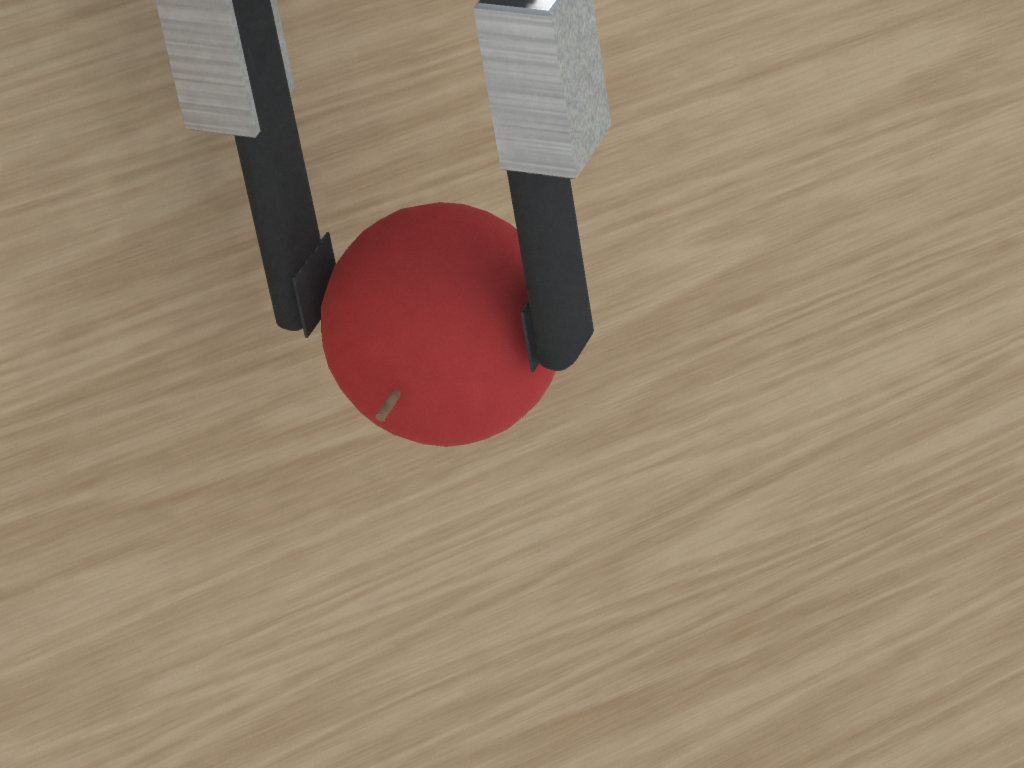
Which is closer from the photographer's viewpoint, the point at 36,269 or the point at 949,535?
the point at 36,269

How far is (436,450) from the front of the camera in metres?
1.034

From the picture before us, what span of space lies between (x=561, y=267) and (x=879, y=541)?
32.9cm

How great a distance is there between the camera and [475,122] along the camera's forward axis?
3.256 feet

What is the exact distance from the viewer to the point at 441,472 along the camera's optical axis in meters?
1.039

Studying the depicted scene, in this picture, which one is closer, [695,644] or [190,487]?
[190,487]

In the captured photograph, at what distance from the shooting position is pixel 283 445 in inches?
39.21

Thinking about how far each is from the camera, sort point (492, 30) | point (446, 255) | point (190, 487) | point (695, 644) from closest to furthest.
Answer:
point (492, 30) < point (446, 255) < point (190, 487) < point (695, 644)

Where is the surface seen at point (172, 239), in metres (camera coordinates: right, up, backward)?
(-0.090, 0.038, -0.942)

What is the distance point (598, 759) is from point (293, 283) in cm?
27.7

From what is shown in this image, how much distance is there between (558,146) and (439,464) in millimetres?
208

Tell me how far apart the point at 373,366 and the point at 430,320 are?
0.069ft

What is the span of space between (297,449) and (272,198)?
0.391ft

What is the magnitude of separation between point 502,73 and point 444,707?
11.61 inches

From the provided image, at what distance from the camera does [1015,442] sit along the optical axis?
120.4 cm

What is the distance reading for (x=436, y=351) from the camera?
2.933 ft

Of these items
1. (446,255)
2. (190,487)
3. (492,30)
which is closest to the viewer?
(492,30)

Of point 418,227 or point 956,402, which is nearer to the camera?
point 418,227

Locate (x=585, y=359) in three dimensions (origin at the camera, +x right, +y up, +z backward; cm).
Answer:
(2.2, 0.7, -105.8)

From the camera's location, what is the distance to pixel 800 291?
1105 mm

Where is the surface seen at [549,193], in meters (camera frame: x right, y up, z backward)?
(0.009, 0.046, -0.867)

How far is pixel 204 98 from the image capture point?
2.902 feet

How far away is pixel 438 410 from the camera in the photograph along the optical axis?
90.3cm
